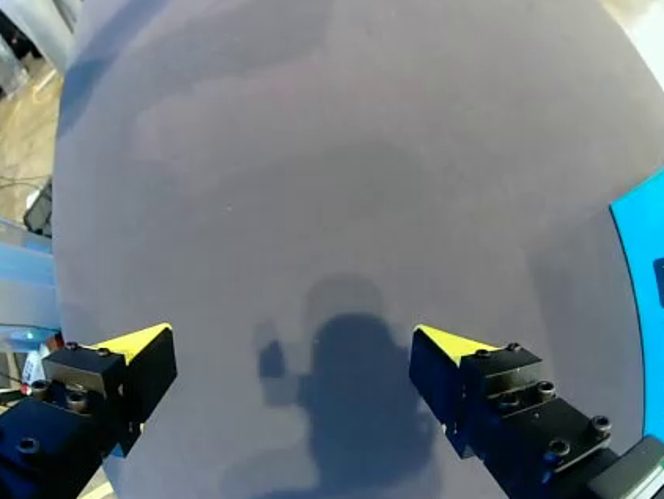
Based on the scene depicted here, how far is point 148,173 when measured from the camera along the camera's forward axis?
31.1 centimetres

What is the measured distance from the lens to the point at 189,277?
29.1 cm

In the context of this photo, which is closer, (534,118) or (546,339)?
(546,339)

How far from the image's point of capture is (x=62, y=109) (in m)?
0.339

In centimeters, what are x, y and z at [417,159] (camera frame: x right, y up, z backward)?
(8.3, 8.3, -30.1)

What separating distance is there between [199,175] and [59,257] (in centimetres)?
21.5

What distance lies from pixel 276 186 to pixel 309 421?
0.716 ft

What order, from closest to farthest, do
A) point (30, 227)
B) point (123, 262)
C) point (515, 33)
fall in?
point (123, 262) → point (515, 33) → point (30, 227)

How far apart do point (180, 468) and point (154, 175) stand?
1.033 ft

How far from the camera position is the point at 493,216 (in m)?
0.289

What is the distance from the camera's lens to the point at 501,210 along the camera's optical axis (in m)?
0.290

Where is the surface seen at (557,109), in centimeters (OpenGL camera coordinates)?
(27.8, 15.4, -30.4)

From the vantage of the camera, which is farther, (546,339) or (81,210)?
(81,210)

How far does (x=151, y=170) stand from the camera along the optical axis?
31.2 cm

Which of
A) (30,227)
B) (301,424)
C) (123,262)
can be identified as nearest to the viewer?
(301,424)

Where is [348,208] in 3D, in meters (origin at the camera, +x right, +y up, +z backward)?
(0.015, 0.037, -0.296)

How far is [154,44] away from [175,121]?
0.156m

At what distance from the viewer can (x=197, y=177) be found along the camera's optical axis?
308mm

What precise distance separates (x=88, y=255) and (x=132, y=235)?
0.069m

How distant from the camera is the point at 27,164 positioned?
3.917 ft

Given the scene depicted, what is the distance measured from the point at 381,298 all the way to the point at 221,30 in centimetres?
37.4

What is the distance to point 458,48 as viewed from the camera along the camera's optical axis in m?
0.320

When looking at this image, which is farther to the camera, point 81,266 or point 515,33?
point 515,33
